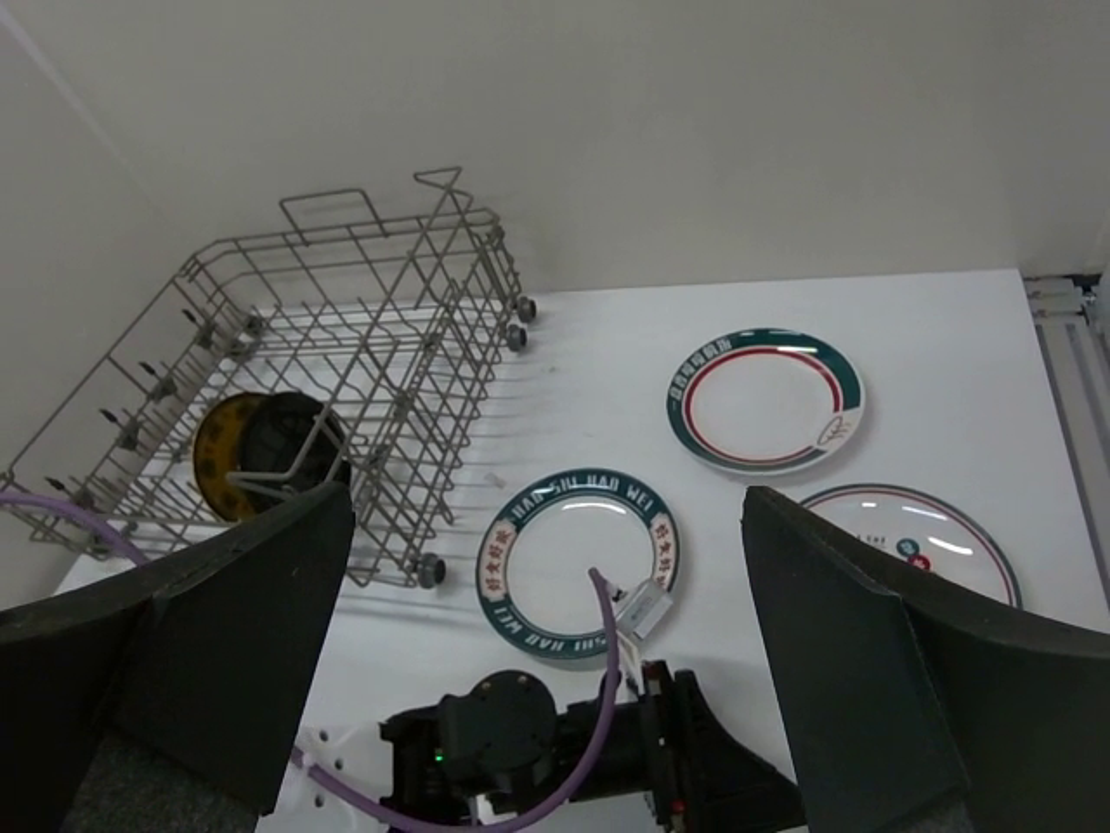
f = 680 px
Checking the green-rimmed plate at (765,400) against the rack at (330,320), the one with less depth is the green-rimmed plate.
